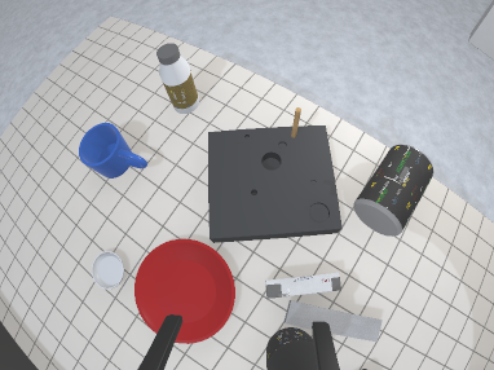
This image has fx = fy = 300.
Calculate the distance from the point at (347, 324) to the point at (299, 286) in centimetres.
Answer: roughly 8.0 centimetres
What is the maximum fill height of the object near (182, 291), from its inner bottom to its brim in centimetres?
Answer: roughly 1.3 centimetres
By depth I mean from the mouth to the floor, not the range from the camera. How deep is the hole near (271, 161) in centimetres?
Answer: roughly 1.8 centimetres
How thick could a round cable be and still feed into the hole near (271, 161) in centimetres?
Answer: roughly 2.7 centimetres
